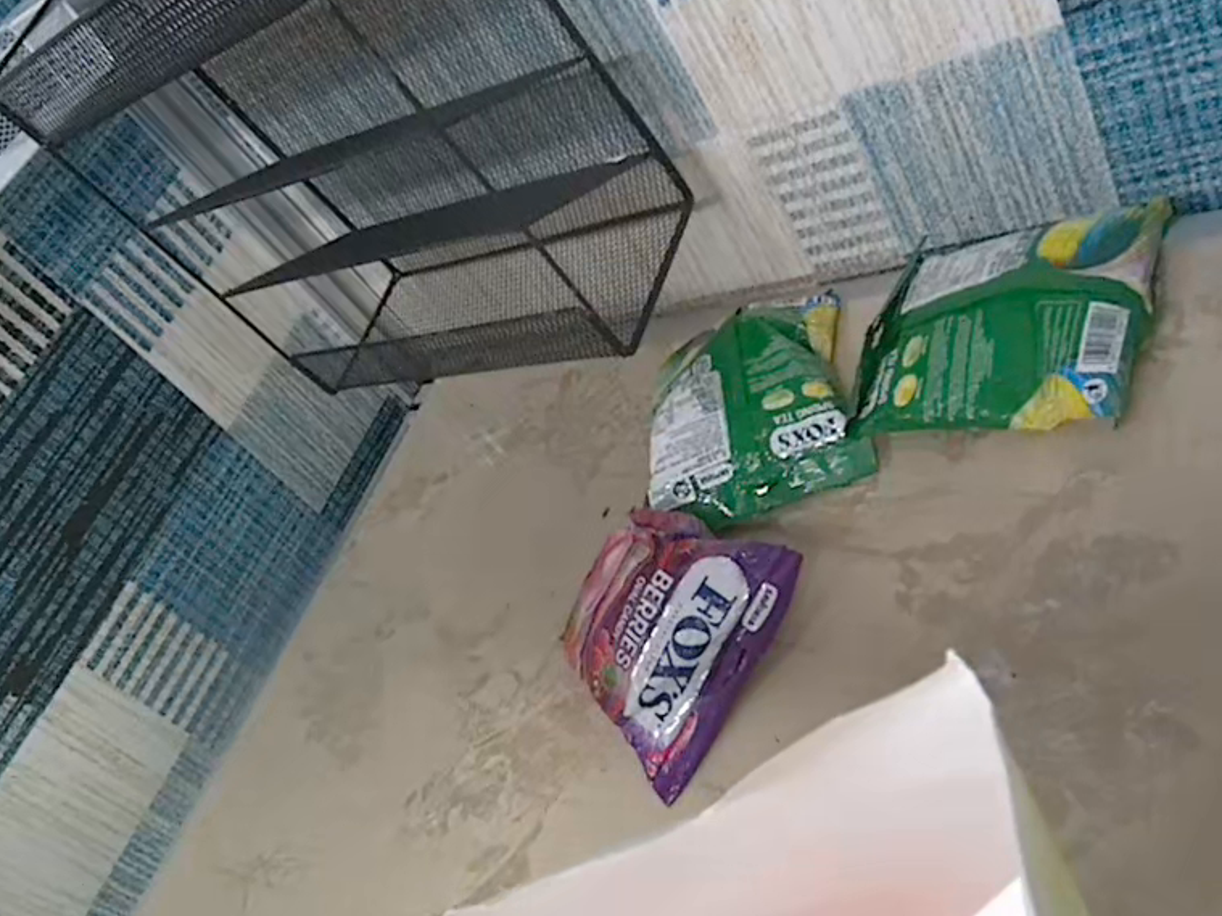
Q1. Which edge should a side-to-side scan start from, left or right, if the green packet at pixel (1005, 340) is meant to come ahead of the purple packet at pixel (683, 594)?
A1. right

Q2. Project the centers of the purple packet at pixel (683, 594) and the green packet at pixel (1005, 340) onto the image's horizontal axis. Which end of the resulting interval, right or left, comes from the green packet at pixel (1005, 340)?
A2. right

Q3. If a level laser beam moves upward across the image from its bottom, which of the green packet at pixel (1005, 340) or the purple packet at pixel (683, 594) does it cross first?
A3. the purple packet

